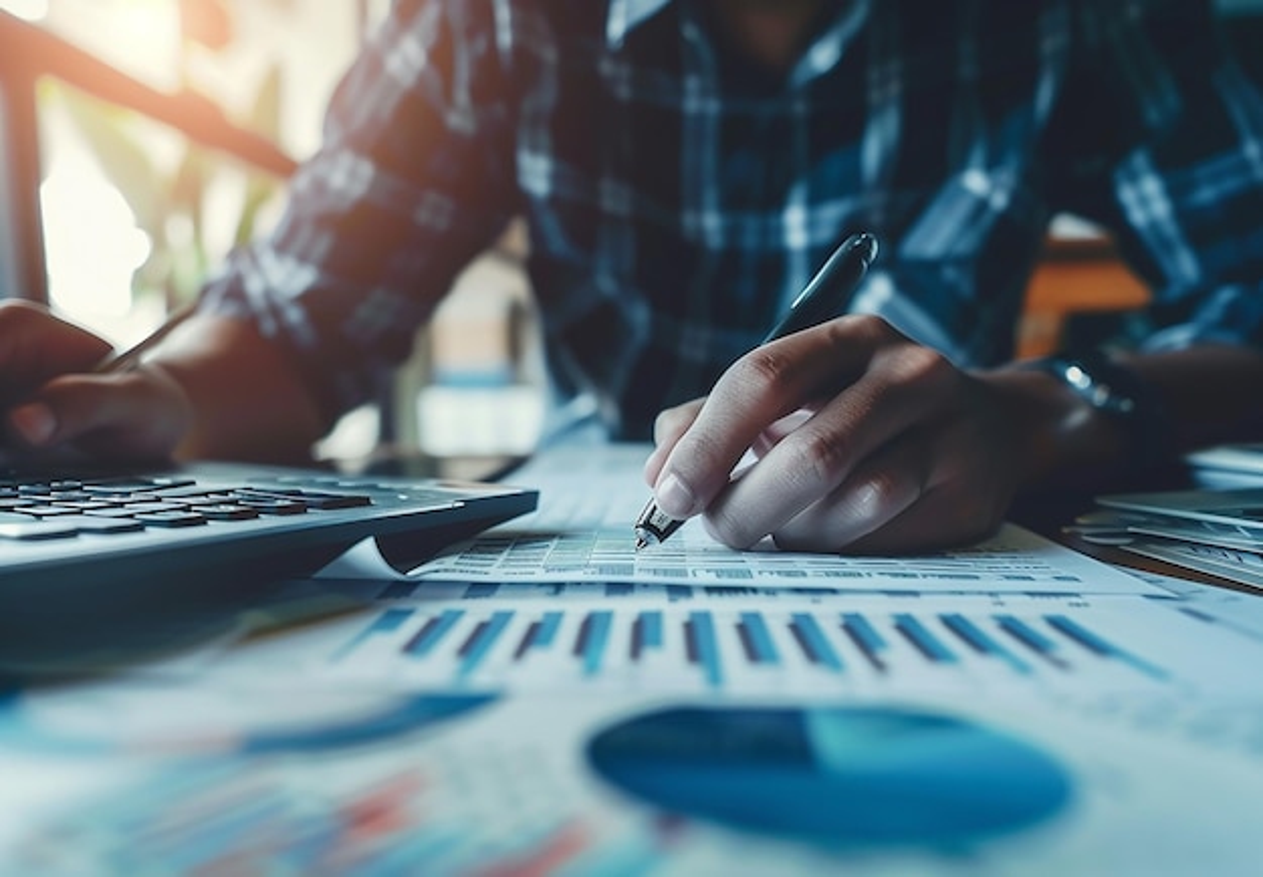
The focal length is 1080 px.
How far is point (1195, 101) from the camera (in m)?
0.557
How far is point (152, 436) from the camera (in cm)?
40.7
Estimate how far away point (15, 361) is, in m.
0.375
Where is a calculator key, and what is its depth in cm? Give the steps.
Location: (101, 525)
Endpoints: (57, 521), (144, 527)
Size in pixels = √((144 − 57)² + (527 − 521)²) = 87 px
Physical size ≈ 1.8 cm
Distance = focal length × physical size / size in pixels = 1080 × 1.8 / 87 = 22.3 cm
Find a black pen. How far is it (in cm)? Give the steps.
Location: (795, 319)
Endpoints: (638, 549), (868, 234)
Size in pixels = √((868 − 638)² + (549 − 234)²) = 390 px
Physical size ≈ 10.9 cm
Distance = focal length × physical size / size in pixels = 1080 × 10.9 / 390 = 30.2 cm
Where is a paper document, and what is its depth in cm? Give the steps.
Location: (693, 555)
Endpoints: (329, 567), (1153, 591)
Size in pixels = √((1153 − 329)² + (591 − 567)²) = 824 px
Physical size ≈ 20.9 cm
Distance = focal length × physical size / size in pixels = 1080 × 20.9 / 824 = 27.4 cm
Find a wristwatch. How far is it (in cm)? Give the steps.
Location: (1116, 402)
Endpoints: (1054, 355), (1173, 452)
Size in pixels = √((1173 − 1054)² + (452 − 355)²) = 154 px
Physical size ≈ 5.7 cm
Distance = focal length × physical size / size in pixels = 1080 × 5.7 / 154 = 40.0 cm
